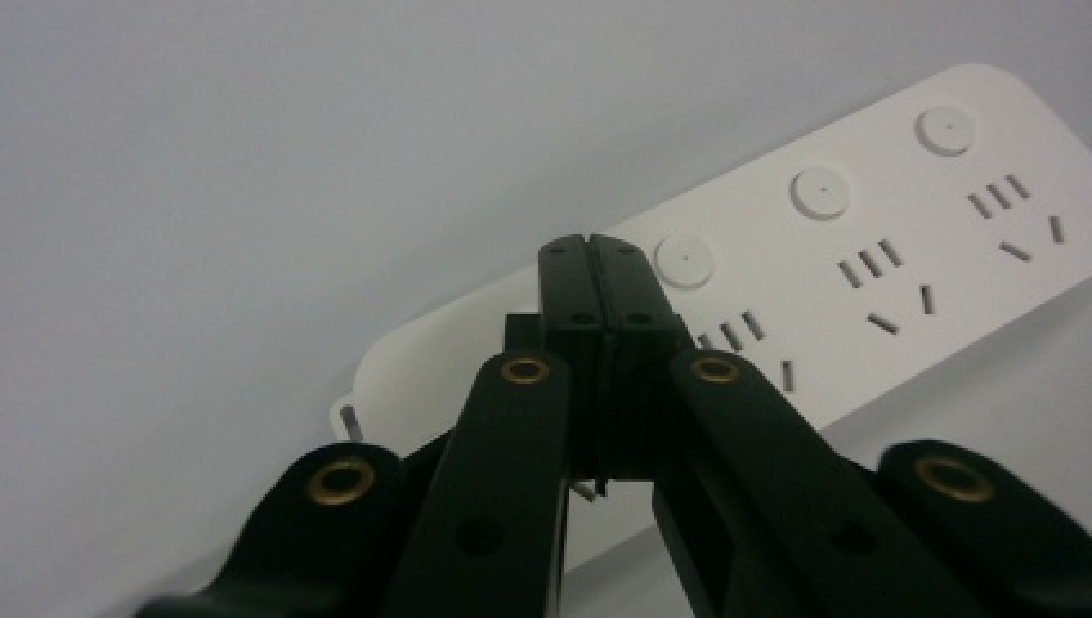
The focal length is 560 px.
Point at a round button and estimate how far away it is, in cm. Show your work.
Pixel: (946, 127)
Edges: (918, 132), (972, 132)
Apparent size = 972 - 918 = 54 px
Physical size: about 1.5 cm
Distance from the camera = focal length * physical size / apparent size = 560 * 1.5 / 54 = 15.6 cm
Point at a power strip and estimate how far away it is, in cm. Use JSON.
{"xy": [848, 258], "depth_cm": 14.2}
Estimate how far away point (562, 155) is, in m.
0.19
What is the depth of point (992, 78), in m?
0.16
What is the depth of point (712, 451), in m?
0.06
